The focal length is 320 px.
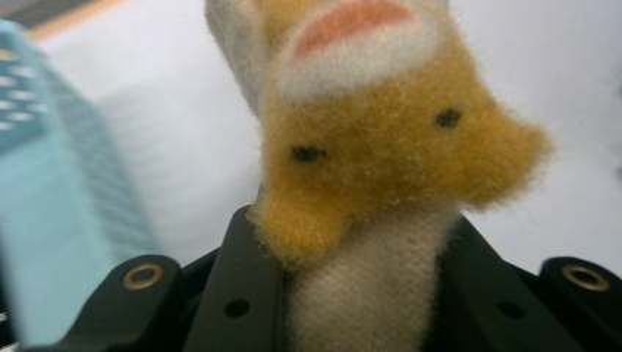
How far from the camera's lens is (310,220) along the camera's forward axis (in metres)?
0.063

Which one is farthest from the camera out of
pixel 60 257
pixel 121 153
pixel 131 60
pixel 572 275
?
pixel 131 60

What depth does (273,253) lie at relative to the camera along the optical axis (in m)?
0.067

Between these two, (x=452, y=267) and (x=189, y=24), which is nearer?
(x=452, y=267)

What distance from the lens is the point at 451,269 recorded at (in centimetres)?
6.5

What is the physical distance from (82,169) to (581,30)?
0.412 m

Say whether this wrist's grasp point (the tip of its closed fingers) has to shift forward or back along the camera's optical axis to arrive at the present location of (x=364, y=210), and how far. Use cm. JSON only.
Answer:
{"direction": "back", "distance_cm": 4.4}

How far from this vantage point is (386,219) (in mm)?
65

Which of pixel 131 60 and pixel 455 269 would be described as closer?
pixel 455 269

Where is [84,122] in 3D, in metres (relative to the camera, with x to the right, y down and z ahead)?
(-0.155, -0.037, 0.216)

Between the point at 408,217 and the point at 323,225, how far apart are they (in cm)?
1.7

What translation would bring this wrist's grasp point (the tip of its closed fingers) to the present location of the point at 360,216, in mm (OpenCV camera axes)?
(5, 13, -43)

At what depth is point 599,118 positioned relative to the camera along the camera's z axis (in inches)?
10.24

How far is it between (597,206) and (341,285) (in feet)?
0.882

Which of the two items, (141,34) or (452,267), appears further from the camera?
(141,34)

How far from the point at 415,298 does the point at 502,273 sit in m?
0.018

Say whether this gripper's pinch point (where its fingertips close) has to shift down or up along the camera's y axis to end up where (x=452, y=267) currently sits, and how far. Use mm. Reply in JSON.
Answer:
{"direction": "down", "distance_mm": 23}

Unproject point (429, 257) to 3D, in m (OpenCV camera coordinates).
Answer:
(0.024, 0.017, 0.066)

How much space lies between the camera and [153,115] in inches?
10.40

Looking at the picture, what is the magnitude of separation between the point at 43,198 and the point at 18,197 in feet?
0.063

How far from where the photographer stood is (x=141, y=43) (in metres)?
0.291

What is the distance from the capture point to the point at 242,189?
0.792ft

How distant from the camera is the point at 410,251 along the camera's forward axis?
65 mm

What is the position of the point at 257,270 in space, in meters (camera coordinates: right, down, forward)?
(-0.011, 0.019, 0.064)

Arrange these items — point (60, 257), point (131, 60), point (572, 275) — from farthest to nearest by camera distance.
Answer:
point (131, 60) → point (60, 257) → point (572, 275)

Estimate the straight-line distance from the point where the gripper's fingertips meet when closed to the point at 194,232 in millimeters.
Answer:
158

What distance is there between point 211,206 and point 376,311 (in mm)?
193
